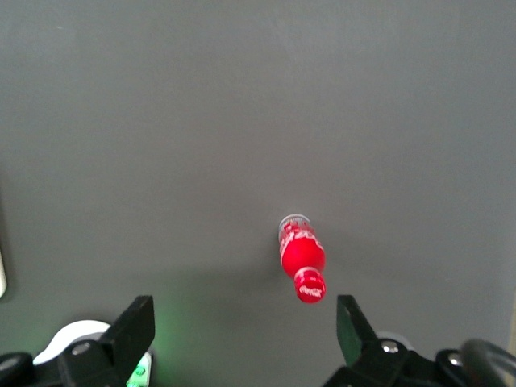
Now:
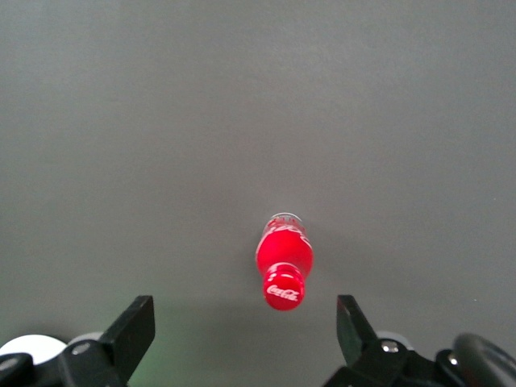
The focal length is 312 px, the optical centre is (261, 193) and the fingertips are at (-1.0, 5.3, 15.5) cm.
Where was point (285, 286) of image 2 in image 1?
[311, 286]
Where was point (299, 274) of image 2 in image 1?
[320, 275]
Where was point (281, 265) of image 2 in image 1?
[307, 271]
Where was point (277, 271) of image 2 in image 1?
[305, 275]
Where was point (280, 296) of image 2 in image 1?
[309, 293]
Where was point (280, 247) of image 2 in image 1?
[303, 254]
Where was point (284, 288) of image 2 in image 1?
[311, 287]
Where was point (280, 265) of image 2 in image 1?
[306, 270]
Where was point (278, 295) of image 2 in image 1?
[307, 293]
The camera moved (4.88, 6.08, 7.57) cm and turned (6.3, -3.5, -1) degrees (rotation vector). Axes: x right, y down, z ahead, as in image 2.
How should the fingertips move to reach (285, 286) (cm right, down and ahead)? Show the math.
Match in image 1: (311, 286)
Lens distortion: small
Without the rotation = (311, 286) rotated by (-6.3, 3.5, 1) degrees = (331, 327)
Shift in x = 331 − 285 = 46 px
Pixels from centre = 331 − 261 = 70 px
Depth = (focal length × move right − pixels from centre × move ahead) ÷ shift = (312 × 4.88 − 70 × 7.57) ÷ 46 = (1522.56 − 529.9) ÷ 46 = 992.66 ÷ 46 = 21.6 cm
Right of the camera = (x − centre x) × depth ÷ focal length = (285 − 261) × 21.6 ÷ 312 = 1.7 cm
Down from the camera = (y − centre y) × depth ÷ focal length = (286 − 193) × 21.6 ÷ 312 = 6.4 cm
From the fingertips = (right, down, depth) − fingertips = (1.7, 6.4, 21.6) − (-1.0, 5.3, 15.5) = (2.7, 1.1, 6.1) cm
Between the fingers? no
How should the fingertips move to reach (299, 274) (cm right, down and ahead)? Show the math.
Match in image 1: (320, 275)
Lens distortion: small
Without the rotation = (320, 275) rotated by (-6.3, 3.5, 1) degrees = (341, 316)
Shift in x = 341 − 299 = 42 px
Pixels from centre = 341 − 261 = 80 px
Depth = (focal length × move right − pixels from centre × move ahead) ÷ shift = (312 × 4.88 − 80 × 7.57) ÷ 42 = (1522.56 − 605.6) ÷ 42 = 916.96 ÷ 42 = 21.8 cm
Right of the camera = (x − centre x) × depth ÷ focal length = (299 − 261) × 21.8 ÷ 312 = 2.7 cm
Down from the camera = (y − centre y) × depth ÷ focal length = (274 − 193) × 21.8 ÷ 312 = 5.7 cm
From the fingertips = (right, down, depth) − fingertips = (2.7, 5.7, 21.8) − (-1.0, 5.3, 15.5) = (3.7, 0.4, 6.3) cm
Between the fingers? no
